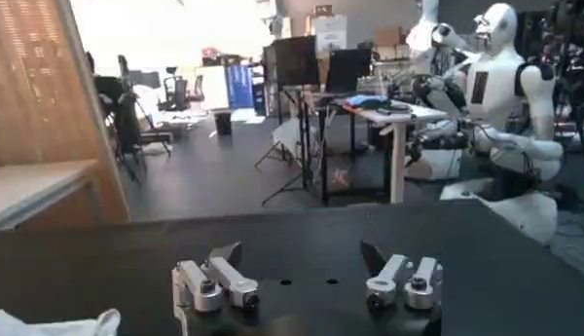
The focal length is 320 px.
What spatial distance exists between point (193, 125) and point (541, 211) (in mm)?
5609

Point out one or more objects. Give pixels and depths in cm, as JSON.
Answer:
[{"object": "white shirt", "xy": [43, 330], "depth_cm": 39.5}]

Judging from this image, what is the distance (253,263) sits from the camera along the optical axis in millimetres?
520

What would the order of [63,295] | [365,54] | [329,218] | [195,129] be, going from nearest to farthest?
[63,295], [329,218], [365,54], [195,129]

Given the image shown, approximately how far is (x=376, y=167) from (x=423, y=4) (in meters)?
1.534

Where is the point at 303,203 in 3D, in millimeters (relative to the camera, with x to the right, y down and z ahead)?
(89, 284, 2573)

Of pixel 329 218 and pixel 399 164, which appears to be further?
pixel 399 164

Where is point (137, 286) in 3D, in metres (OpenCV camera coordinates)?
(-0.240, 0.185, 0.484)

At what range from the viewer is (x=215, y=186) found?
10.329ft

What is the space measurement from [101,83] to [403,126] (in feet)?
10.866

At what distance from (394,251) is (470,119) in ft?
5.105

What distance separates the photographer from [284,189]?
8.985 feet

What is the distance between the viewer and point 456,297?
0.419 meters

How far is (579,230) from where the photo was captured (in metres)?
1.999

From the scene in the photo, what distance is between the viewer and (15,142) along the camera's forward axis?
1.348 m

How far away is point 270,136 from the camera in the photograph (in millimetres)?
4973

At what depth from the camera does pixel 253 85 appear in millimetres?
7025

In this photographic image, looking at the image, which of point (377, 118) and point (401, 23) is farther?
point (401, 23)
